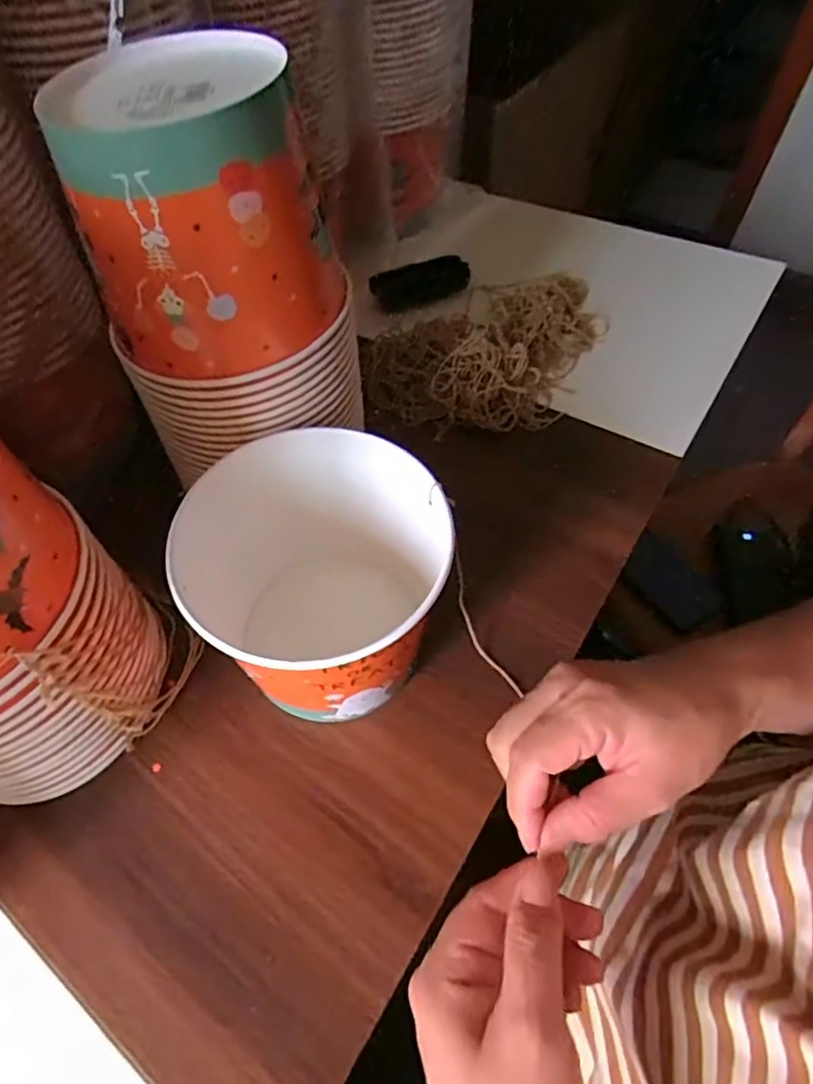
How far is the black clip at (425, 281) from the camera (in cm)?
68.9
